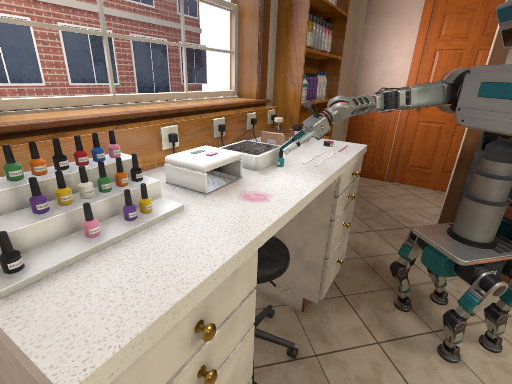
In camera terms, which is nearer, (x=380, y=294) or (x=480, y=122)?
(x=480, y=122)

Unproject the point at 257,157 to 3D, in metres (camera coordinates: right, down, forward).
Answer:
(0.006, -0.128, 1.062)

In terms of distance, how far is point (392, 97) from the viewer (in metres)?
1.26

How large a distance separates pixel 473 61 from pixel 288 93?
2.43 metres

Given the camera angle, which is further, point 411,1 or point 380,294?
point 411,1

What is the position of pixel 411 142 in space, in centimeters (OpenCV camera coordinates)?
(189.6, -60.4, 347.8)

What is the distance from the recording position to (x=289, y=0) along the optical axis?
1.67 m

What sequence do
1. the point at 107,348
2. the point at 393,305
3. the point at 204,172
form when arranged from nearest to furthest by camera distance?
the point at 107,348 < the point at 204,172 < the point at 393,305

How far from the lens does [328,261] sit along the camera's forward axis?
1445mm

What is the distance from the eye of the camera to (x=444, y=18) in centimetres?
298.0

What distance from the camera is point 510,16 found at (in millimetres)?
1026

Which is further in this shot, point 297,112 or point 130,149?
point 297,112

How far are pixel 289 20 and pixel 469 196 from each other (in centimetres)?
135.6

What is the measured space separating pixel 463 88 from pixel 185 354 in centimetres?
147.3

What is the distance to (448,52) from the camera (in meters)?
3.04

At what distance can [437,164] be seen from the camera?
3406 millimetres

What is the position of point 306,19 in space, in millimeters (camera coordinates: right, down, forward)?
(292, -998, 1651)

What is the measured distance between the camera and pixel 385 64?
132.68 inches

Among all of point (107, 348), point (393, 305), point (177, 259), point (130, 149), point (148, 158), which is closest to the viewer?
point (107, 348)

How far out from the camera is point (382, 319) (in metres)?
1.59

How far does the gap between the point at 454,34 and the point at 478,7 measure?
0.887ft

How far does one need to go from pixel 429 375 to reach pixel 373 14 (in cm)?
353.9

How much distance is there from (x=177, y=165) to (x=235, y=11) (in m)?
1.20
